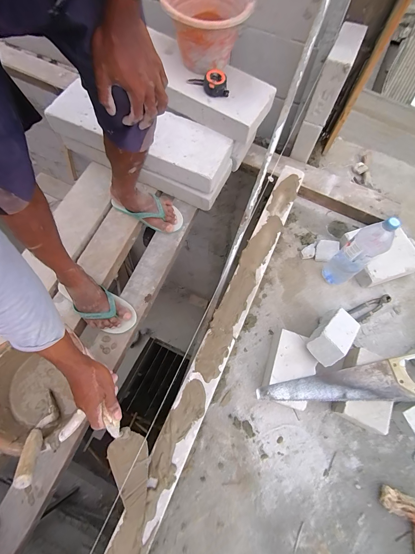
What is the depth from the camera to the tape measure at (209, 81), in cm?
79.8
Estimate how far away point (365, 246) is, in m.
0.74
